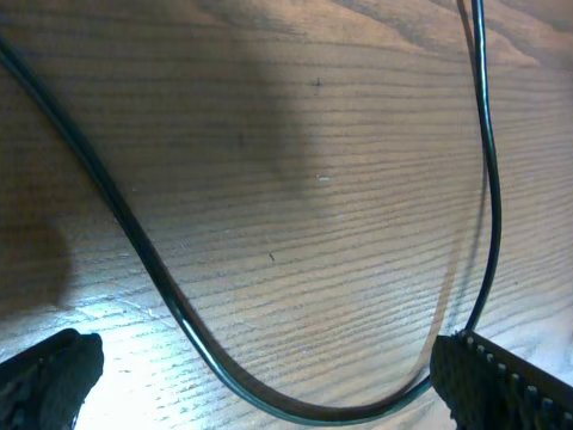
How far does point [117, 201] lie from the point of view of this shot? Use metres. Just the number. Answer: 0.111
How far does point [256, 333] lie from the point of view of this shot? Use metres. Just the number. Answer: 0.145
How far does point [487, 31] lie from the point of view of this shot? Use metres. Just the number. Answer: 0.200
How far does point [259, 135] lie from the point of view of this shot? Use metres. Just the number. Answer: 0.136
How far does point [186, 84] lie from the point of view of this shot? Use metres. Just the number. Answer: 0.119
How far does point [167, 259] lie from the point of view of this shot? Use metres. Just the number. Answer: 0.122
